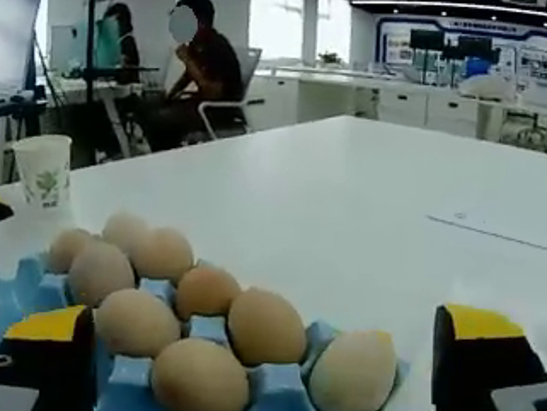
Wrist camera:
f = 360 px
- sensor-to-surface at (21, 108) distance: 44.7 cm
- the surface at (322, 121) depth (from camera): 96.5 cm
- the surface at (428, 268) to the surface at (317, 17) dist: 605.1 cm
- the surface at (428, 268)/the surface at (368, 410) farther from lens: The surface at (428, 268)
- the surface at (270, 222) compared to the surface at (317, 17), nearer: The surface at (270, 222)
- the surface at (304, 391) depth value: 14.4 cm
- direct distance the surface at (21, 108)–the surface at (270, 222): 42.7 cm
